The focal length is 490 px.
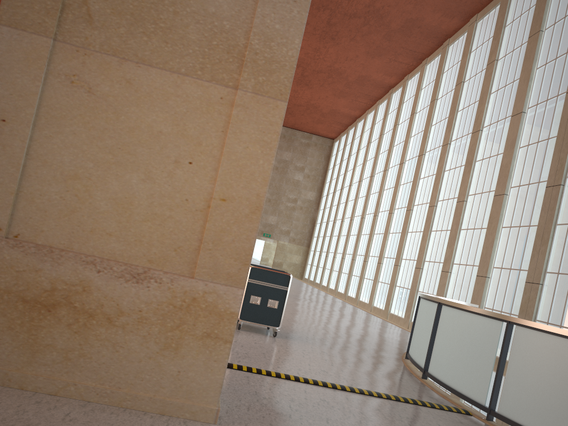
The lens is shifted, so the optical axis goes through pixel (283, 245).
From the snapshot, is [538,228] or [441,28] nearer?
[538,228]

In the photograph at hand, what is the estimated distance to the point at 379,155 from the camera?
131 feet

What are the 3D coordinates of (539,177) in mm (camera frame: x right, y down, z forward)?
(9568, -2519, 18346)

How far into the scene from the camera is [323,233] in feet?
179

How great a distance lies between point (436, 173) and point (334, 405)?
75.1 feet

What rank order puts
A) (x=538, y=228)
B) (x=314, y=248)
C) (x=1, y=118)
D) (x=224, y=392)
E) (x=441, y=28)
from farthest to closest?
(x=314, y=248)
(x=441, y=28)
(x=538, y=228)
(x=224, y=392)
(x=1, y=118)

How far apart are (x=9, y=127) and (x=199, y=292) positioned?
2.53m

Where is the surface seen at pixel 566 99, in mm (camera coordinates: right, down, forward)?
(10176, -5263, 17674)

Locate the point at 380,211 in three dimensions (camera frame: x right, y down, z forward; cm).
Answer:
(714, -253, 3644)

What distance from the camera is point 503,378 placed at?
17.8m

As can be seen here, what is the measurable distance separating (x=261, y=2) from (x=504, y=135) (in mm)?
19237

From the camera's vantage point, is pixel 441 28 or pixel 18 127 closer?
pixel 18 127

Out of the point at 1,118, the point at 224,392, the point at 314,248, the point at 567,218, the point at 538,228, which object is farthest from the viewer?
the point at 314,248

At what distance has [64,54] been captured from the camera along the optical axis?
5020 mm

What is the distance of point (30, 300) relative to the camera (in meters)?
4.96

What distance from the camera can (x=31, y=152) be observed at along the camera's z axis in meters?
4.98

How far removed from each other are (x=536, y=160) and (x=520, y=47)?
6388 mm

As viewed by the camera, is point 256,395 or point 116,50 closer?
point 116,50

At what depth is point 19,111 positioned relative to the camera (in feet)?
16.2

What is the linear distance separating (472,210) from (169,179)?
20341mm

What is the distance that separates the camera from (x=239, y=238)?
5.24m

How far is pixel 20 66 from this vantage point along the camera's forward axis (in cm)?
494

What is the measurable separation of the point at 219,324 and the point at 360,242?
115 ft
